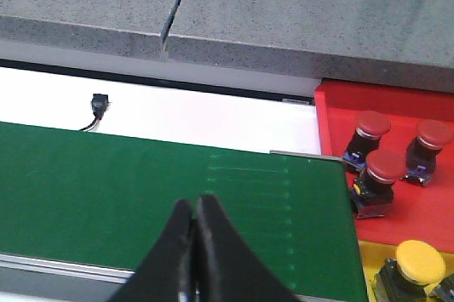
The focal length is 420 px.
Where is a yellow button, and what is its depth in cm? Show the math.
Position in the image: (422, 263)
Edge pixels: (397, 262), (444, 262)
Size in the image = 444 - 397 = 47 px
Physical size ≈ 3.7 cm
Distance from the camera = focal length · physical size / size in the image = 420 · 3.7 / 47 = 33.1 cm
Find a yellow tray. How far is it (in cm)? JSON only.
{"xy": [375, 253], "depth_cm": 40.6}
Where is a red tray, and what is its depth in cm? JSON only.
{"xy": [429, 213], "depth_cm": 46.1}
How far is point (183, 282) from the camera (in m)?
0.076
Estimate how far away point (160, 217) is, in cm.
37.5
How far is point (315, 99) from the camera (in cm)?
57.0
